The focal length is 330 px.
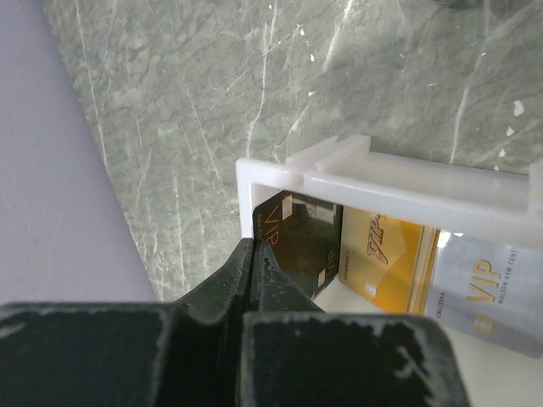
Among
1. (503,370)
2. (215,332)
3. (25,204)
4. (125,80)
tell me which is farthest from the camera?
(25,204)

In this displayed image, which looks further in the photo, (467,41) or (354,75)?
(354,75)

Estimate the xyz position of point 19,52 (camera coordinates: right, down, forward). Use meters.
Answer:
(-0.271, -0.166, 0.354)

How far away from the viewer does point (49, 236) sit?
1.226 ft

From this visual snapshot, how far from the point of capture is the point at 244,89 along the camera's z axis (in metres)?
0.240

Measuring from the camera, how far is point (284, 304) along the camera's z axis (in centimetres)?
7.8

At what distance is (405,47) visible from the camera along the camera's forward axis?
6.71 inches

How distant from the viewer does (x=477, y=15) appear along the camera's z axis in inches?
5.86

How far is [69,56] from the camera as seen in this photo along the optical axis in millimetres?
364

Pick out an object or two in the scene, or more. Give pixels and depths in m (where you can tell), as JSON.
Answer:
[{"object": "dark shiny plastic card", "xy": [305, 236], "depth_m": 0.191}, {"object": "white plastic tray", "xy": [382, 182]}]

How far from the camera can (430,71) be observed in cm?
16.8

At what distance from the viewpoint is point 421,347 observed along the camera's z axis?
1.25 inches

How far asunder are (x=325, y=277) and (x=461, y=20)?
6.35 inches

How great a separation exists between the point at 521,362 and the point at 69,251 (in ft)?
1.406

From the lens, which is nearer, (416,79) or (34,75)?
(416,79)

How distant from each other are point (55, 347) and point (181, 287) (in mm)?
392

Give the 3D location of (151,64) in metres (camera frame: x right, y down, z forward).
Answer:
(-0.104, -0.123, 0.289)
